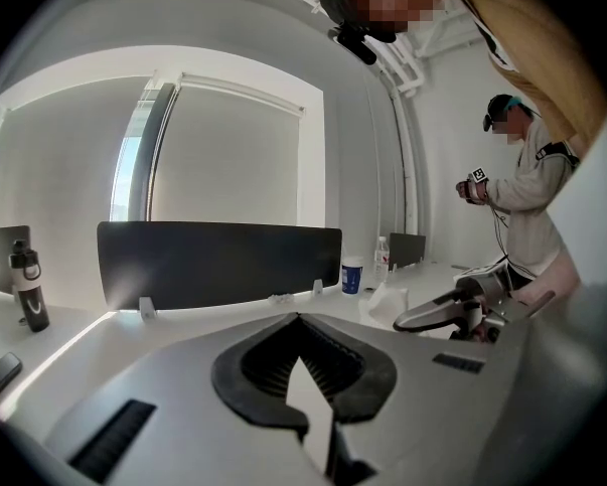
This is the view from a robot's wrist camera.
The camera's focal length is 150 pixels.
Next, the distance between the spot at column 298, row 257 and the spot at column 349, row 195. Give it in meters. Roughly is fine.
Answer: 0.50 m.
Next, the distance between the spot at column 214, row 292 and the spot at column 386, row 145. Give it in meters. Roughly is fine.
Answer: 1.52 m.
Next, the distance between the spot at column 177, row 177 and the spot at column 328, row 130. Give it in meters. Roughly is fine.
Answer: 0.73 m.
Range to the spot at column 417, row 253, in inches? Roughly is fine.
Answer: 46 in.
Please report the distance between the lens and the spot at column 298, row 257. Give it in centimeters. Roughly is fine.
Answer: 51 cm.
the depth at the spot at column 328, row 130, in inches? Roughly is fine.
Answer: 26 in.
